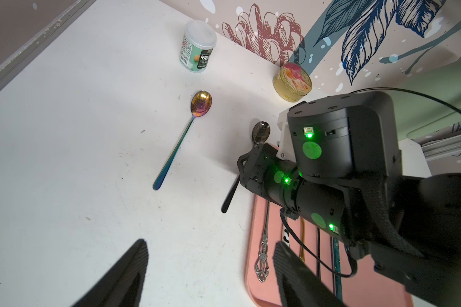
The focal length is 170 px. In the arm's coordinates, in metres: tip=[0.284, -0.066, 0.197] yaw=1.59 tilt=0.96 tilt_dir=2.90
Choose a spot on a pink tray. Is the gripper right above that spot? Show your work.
Pink tray: pixel (367, 289)
Spot straight below the gripper: (167, 240)
Offset right in the image ≈ 0.390 m
Offset up in the image ≈ -0.083 m
Image right, in the arm's axes = (cos(yaw), sin(yaw)) = (cos(1.59), sin(1.59)) = (-0.019, 1.000)
Image up, in the arm's axes = (-sin(yaw), cos(yaw)) = (-1.000, -0.019)
Move = offset right * image right + offset up * image up = 0.390 * (-0.019, 1.000) + (-0.083) * (-1.000, -0.019) = (0.076, 0.392) m
New position = tip + move = (0.284, -0.066) + (0.076, 0.392) = (0.360, 0.326) m
Length of the move = sqrt(0.076^2 + 0.392^2) = 0.399 m
Lined up (within 0.02 m)? 0.399 >= 0.02, so no
